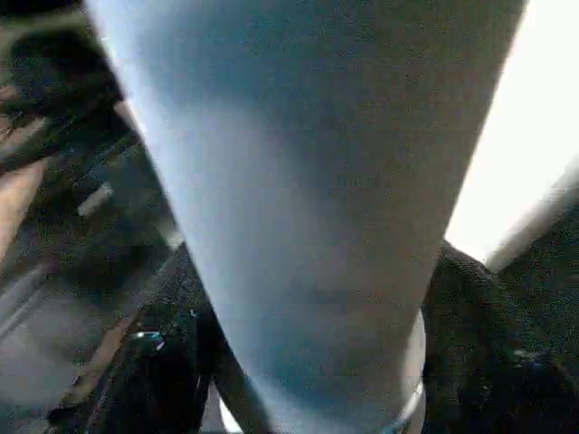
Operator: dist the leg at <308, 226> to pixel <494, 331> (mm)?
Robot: That's roughly 41 mm.
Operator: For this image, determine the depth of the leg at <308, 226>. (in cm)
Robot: 5.0 cm, roughly.
